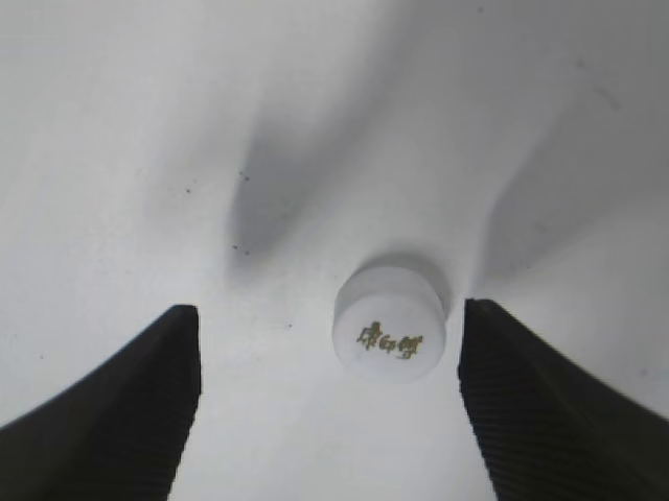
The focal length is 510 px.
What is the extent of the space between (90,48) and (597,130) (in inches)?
4.65

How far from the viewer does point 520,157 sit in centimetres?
12.3

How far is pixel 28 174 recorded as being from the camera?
0.134 meters

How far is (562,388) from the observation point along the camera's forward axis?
8.1 centimetres

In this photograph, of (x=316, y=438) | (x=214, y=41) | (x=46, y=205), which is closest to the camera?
(x=214, y=41)

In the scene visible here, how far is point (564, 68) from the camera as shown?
4.47 inches

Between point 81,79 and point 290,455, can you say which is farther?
point 290,455

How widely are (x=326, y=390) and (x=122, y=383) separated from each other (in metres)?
0.085

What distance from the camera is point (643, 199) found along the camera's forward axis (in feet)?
0.409

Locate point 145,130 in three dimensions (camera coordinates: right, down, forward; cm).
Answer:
(-4.7, -2.5, 12.7)

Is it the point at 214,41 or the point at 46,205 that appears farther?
the point at 46,205

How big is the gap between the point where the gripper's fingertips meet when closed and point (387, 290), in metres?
0.020

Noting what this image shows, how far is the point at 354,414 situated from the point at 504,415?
74 mm

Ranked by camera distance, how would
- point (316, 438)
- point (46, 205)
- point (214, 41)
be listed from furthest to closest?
point (316, 438) > point (46, 205) > point (214, 41)

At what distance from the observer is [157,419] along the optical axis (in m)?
0.095

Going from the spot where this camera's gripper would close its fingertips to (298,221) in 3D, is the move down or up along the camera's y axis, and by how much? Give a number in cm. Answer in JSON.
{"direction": "up", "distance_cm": 2.8}

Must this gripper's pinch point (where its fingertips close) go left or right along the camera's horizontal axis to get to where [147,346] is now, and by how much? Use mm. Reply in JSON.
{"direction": "left", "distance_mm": 34}

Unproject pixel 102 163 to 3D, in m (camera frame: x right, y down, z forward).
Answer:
(-0.059, -0.017, 0.131)

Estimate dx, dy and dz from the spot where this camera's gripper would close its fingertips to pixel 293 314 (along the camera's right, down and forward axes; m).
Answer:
(-0.011, -0.001, 0.027)

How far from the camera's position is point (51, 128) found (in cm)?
12.8

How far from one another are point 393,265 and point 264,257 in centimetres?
3.5

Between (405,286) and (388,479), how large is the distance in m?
0.081

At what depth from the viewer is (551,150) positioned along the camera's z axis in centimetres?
12.2

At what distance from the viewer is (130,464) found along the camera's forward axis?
83 mm

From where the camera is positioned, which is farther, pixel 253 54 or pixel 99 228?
pixel 99 228

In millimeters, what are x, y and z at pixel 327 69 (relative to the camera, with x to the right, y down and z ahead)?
(-2, -37, 117)

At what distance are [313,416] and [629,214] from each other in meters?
0.108
